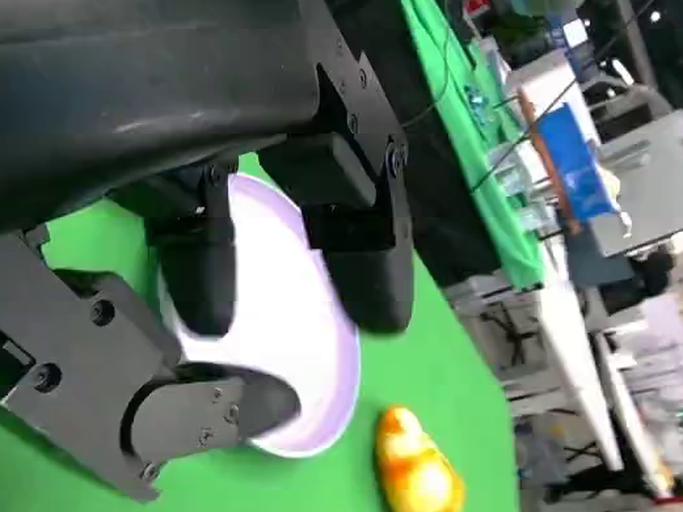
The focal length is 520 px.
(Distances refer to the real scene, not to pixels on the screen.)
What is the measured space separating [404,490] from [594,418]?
1071mm

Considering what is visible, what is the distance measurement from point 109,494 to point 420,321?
43.8 cm

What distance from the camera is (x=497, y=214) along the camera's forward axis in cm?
107.3

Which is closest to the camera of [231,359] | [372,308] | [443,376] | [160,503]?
[372,308]

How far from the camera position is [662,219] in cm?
142.6

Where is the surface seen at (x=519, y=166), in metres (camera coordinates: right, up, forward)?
(0.360, 0.181, 1.054)

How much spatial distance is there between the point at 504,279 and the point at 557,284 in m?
0.298

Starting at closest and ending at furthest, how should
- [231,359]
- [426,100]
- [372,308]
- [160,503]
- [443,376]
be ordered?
[372,308], [160,503], [231,359], [443,376], [426,100]

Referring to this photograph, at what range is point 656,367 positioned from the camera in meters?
3.789

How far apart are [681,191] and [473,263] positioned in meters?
0.735

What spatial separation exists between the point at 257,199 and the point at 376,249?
0.804 feet

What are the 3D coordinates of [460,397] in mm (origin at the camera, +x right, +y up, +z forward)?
(146, -175, 635)

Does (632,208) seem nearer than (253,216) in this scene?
No

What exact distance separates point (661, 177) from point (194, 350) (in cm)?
162.4

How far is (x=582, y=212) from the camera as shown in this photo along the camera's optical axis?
1.097 metres

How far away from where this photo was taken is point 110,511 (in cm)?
22.2

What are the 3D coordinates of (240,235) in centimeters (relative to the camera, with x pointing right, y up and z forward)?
(-7.2, 1.5, 36.5)

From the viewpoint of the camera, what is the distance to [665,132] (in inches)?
64.30

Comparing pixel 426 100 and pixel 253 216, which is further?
pixel 426 100

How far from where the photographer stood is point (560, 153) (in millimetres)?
1055

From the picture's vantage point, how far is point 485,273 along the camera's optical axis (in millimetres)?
1191

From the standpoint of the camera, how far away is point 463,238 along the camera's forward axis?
3.739 ft

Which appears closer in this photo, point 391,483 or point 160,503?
point 160,503
